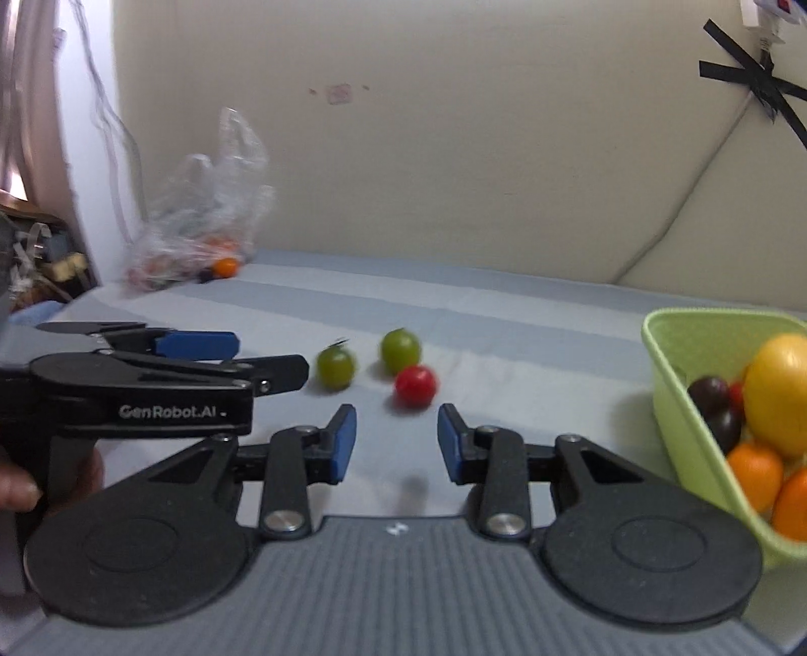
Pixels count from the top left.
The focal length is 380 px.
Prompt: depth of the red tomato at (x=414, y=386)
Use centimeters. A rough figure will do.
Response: 21

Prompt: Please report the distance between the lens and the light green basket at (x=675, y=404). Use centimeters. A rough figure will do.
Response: 13

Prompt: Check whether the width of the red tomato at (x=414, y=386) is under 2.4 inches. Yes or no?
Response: yes

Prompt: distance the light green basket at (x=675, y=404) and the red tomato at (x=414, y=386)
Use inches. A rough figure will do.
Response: 6

